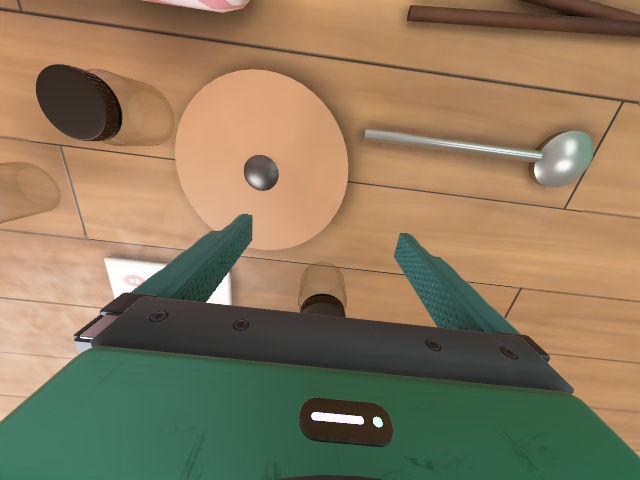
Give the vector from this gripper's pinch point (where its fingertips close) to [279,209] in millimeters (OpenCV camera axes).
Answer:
(-49, -30, 48)

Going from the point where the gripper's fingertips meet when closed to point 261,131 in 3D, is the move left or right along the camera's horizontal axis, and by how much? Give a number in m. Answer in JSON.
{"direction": "left", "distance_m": 0.061}

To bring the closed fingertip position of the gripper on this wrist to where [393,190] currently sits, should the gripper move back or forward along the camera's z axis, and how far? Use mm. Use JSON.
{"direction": "forward", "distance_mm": 57}

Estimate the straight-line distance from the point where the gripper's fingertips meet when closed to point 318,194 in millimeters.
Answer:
63

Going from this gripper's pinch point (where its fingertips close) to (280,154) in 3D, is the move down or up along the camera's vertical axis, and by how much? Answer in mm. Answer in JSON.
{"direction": "up", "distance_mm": 82}

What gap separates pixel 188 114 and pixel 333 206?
0.550 ft

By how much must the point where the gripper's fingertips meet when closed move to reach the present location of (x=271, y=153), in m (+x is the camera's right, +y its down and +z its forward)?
(-0.053, -0.083, 0.024)

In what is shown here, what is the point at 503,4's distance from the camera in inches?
7.95

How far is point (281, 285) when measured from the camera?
1.039 feet

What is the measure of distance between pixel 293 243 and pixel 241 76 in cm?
17.0

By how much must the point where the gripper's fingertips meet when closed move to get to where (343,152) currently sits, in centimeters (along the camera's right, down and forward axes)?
(1.9, -8.5, 2.8)

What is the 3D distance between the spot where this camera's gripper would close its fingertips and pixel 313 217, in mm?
60

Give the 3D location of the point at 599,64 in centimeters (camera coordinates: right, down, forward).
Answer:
(26.1, -16.4, 21.8)

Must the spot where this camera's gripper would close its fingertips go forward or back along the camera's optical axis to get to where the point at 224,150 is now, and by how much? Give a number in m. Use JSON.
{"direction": "forward", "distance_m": 0.025}

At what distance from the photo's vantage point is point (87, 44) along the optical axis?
21.6 centimetres

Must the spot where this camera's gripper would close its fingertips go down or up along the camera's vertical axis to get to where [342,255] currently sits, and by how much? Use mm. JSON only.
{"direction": "down", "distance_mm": 23}

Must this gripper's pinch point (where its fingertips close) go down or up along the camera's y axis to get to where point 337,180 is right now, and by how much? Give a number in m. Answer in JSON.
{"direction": "up", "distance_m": 0.060}

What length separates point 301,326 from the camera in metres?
0.07

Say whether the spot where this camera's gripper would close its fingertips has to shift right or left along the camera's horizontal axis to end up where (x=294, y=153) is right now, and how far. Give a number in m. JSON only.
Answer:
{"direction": "left", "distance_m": 0.030}

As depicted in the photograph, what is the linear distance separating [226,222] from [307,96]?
15.6 centimetres
